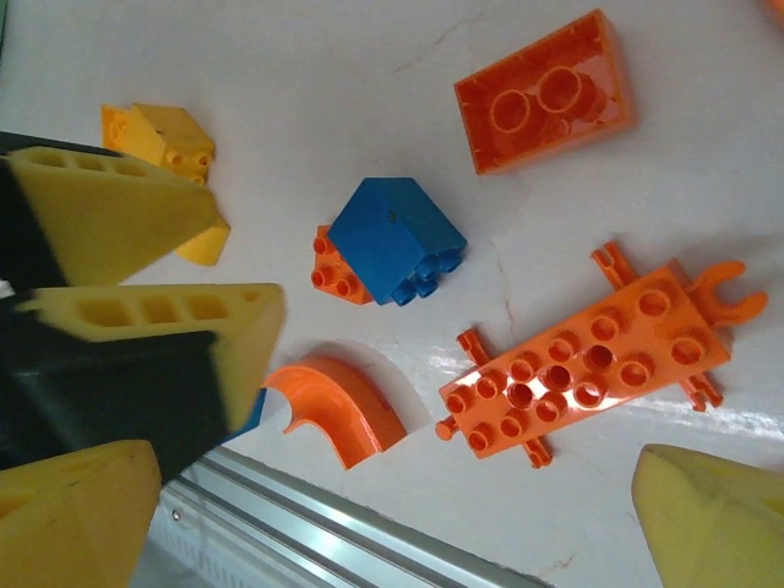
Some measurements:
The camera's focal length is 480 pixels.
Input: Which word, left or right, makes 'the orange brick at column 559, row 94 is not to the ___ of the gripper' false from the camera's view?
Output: Right.
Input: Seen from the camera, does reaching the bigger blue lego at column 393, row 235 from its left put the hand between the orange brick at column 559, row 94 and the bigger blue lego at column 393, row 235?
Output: No.
